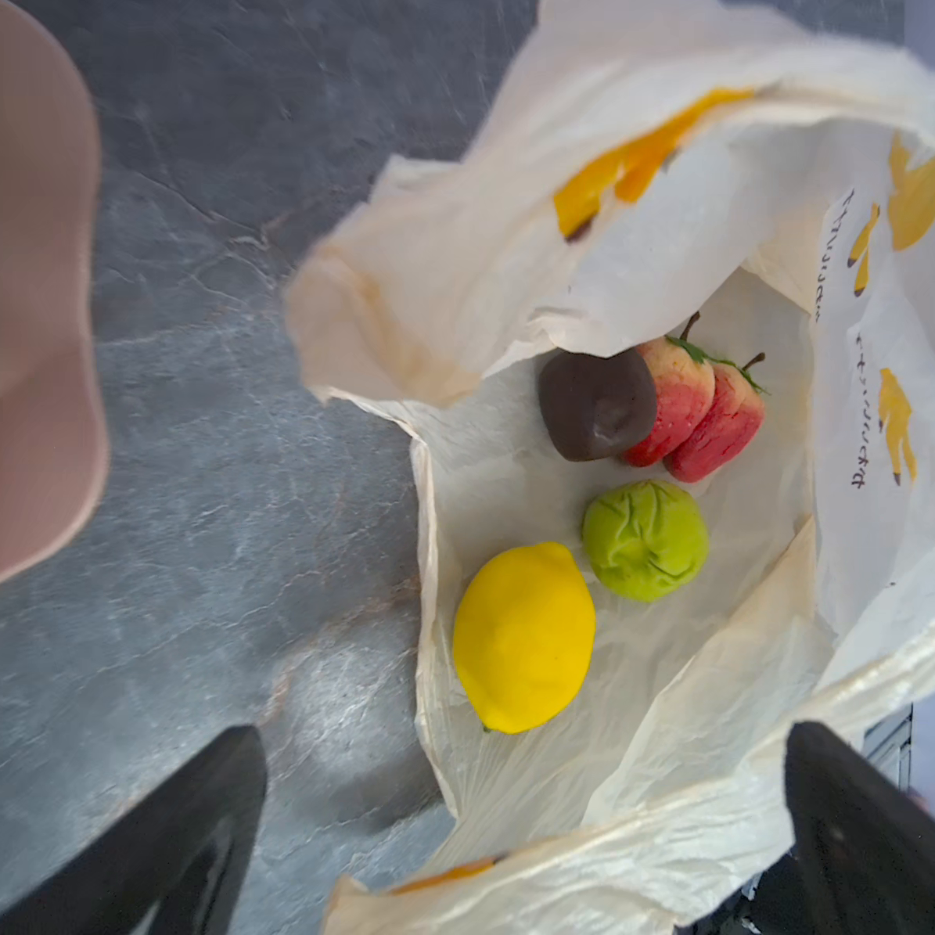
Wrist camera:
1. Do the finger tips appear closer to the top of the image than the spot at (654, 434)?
No.
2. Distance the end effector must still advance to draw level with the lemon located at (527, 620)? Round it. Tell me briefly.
13 cm forward.
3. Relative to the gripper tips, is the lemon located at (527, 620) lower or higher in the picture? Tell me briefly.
In the picture, the lemon located at (527, 620) appears higher than the gripper tips.
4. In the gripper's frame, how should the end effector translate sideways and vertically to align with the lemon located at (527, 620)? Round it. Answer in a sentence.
Go 1 cm right and 8 cm down.
